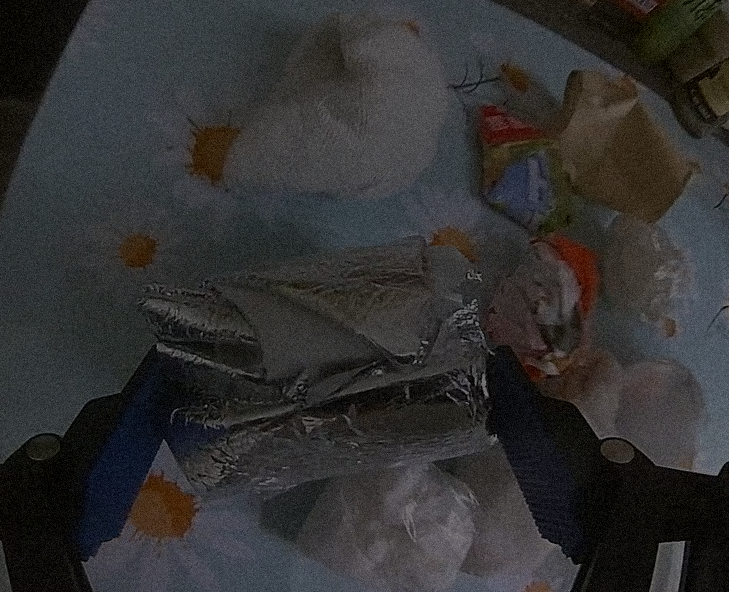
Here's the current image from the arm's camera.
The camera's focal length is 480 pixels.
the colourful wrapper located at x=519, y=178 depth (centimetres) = 21.4
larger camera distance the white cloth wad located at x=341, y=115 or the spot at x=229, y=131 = spot at x=229, y=131
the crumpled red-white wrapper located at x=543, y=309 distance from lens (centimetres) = 17.5
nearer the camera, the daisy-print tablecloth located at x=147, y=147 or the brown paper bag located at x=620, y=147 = daisy-print tablecloth
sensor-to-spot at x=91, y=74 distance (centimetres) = 15.8
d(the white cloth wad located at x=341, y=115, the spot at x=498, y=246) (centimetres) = 10.8
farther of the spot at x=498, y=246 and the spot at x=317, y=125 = spot at x=498, y=246
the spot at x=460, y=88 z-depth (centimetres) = 24.0
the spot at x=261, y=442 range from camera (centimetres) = 9.8
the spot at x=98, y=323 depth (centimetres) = 14.5
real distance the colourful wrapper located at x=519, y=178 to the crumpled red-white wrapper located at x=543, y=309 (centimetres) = 7.3
